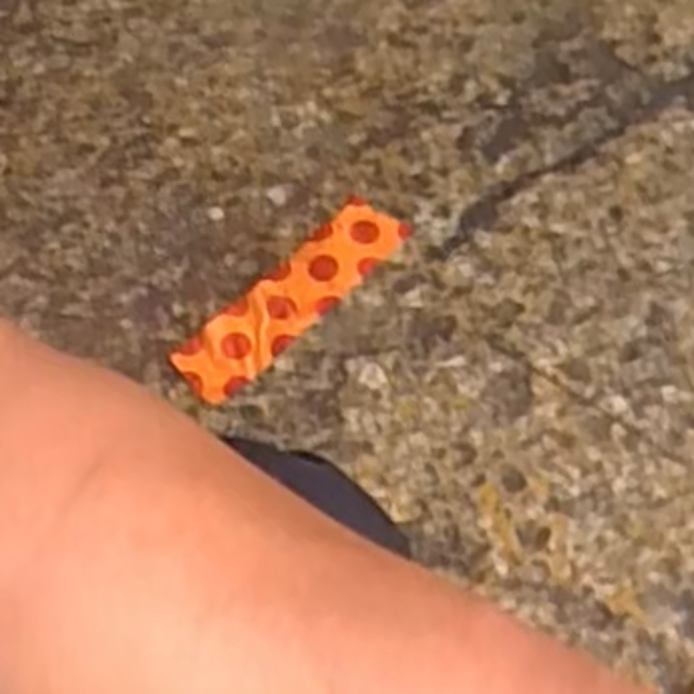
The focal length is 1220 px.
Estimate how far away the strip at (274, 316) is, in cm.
97.0
